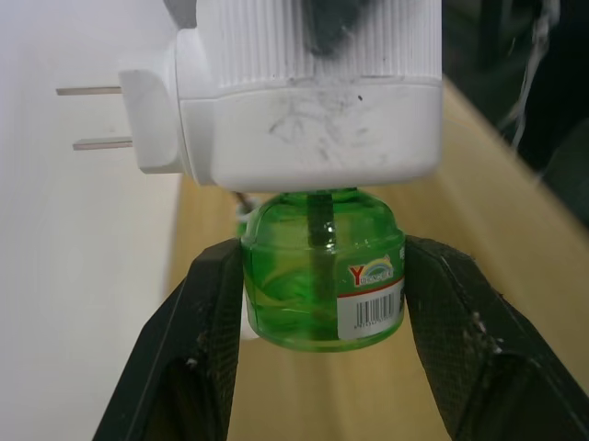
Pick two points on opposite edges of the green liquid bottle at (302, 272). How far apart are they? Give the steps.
Physical size ≈ 4.2 cm
Endpoints: (243, 277), (404, 265)
Apparent size = √((404 − 243)² + (277 − 265)²) = 161 px
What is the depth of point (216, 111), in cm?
7.1
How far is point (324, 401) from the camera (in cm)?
19.7
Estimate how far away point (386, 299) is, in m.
0.090
